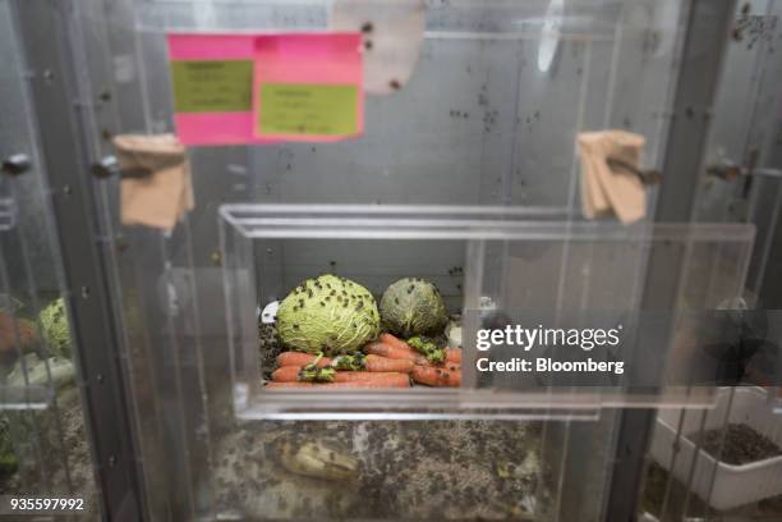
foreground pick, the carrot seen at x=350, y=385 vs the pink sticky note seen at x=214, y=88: the pink sticky note
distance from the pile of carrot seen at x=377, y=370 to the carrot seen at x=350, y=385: 2.6 in
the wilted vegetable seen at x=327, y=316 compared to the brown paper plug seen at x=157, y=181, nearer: the brown paper plug
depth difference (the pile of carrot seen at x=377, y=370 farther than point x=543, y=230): 11.2 in
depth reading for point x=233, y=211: 22.6 in
